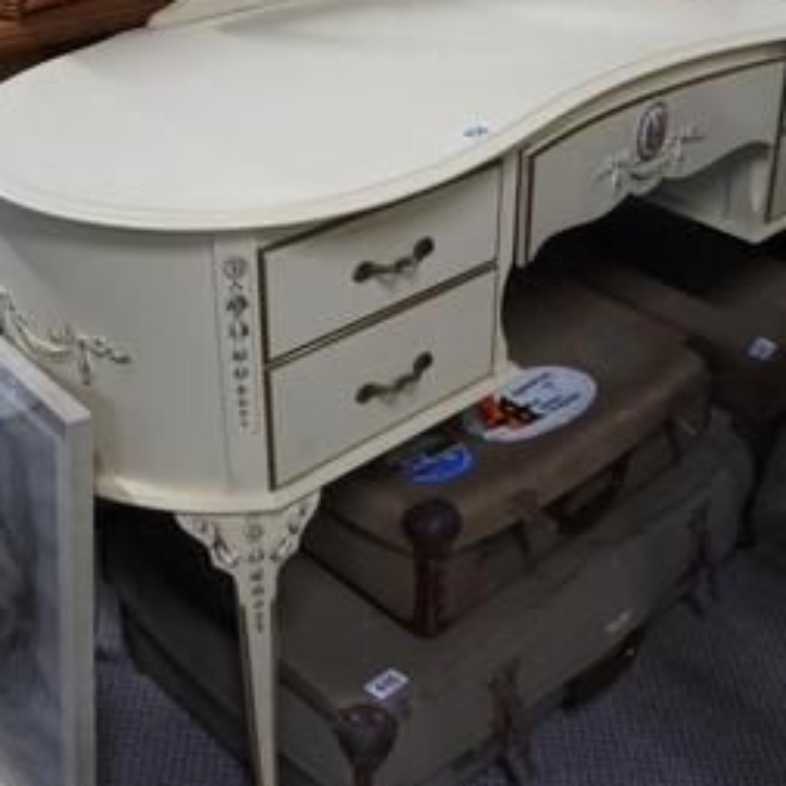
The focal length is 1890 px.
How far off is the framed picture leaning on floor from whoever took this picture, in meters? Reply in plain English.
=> Close to 2.25 m.
